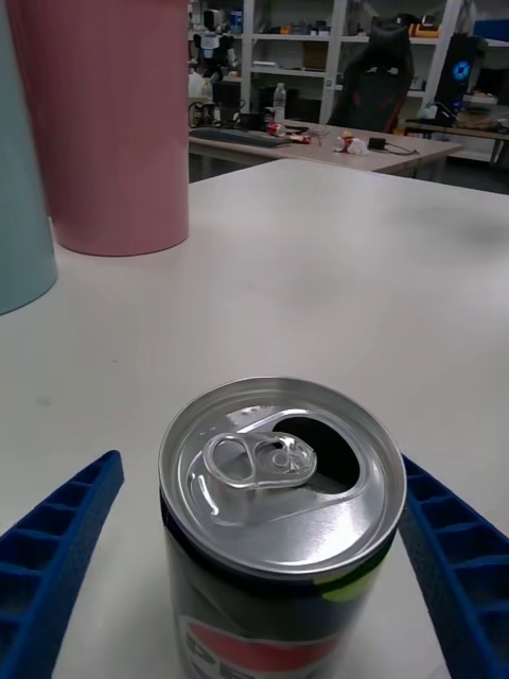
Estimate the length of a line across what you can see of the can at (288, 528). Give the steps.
Actual size ≈ 4.5 cm
Edge pixels: (164, 528), (396, 528)
Size in the image = 396 - 164 = 232 px
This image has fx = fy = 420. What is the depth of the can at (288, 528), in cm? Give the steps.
Depth = focal length · actual size / size in the image = 420 · 4.5 / 232 = 8.1 cm
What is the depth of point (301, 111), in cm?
658.2
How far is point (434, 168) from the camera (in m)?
2.183
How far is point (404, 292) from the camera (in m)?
0.401
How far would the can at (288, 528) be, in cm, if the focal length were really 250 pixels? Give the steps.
Depth = focal length · actual size / size in the image = 250 · 4.5 / 232 = 4.8 cm
